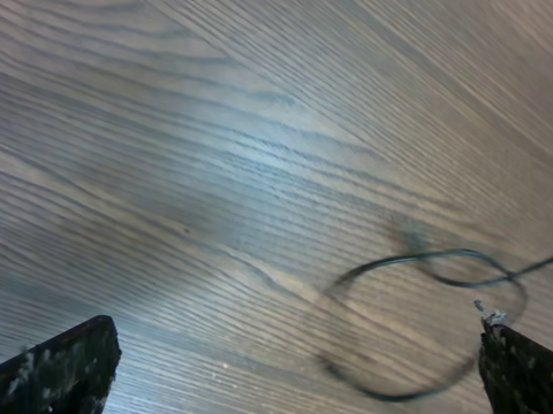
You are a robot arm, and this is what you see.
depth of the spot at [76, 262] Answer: 25.4 cm
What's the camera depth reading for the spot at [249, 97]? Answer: 27.1 cm
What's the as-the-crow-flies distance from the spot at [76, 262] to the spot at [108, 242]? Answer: 2.3 cm
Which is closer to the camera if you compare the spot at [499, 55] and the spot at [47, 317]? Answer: the spot at [47, 317]
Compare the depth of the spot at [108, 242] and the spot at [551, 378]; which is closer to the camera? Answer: the spot at [551, 378]
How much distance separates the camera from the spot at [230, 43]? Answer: 26.4 cm
